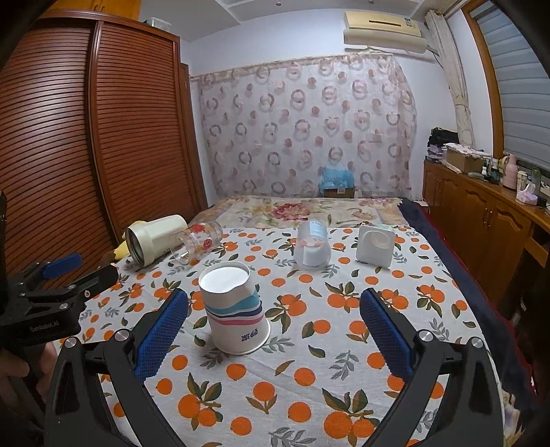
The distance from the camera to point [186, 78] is 183.8 cm.
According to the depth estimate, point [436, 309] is 20.4 cm from the camera.
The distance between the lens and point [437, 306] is 20.9 cm.
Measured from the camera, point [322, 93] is 175.6 cm away.
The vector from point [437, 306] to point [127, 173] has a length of 122.7 cm.
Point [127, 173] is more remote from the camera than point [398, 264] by 54.9 cm.
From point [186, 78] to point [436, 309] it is 279.2 cm.
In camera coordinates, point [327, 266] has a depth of 33.6 cm.
